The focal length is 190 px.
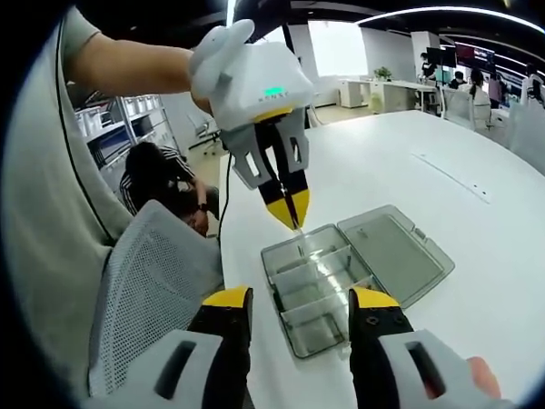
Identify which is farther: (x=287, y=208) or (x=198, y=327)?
(x=287, y=208)

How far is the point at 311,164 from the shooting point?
54.7 cm

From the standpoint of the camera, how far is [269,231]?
0.370 metres

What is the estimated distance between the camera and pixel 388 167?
434 millimetres

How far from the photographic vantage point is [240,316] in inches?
3.03

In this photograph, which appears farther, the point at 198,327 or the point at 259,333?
the point at 259,333

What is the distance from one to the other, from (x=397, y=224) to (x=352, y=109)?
464.8 cm

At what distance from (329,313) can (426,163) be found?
19.14 inches

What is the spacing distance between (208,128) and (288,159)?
12.847 feet

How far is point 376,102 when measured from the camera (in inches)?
129.53

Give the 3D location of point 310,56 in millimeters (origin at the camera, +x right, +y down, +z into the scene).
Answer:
(797, -3582, 3553)

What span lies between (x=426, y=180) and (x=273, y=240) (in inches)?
15.36

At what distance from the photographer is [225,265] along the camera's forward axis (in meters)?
0.326

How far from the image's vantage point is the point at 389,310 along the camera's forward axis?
0.228ft

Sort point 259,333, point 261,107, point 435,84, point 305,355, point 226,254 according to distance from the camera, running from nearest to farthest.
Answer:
1. point 261,107
2. point 305,355
3. point 259,333
4. point 226,254
5. point 435,84

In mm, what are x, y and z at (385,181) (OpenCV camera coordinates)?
(265, -55, 393)

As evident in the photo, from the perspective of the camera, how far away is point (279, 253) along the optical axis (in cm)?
27.9
